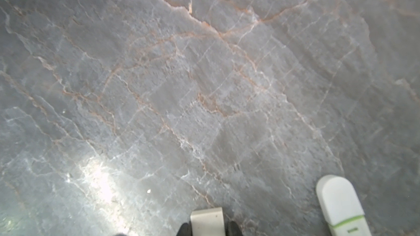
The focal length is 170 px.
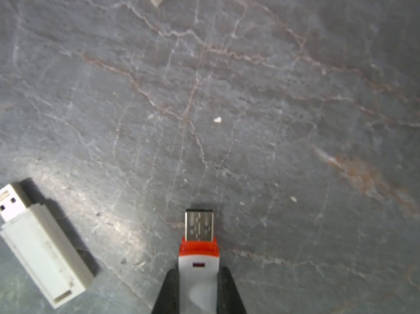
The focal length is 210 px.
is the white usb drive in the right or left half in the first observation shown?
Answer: right
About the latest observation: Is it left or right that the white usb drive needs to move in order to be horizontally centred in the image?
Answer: right
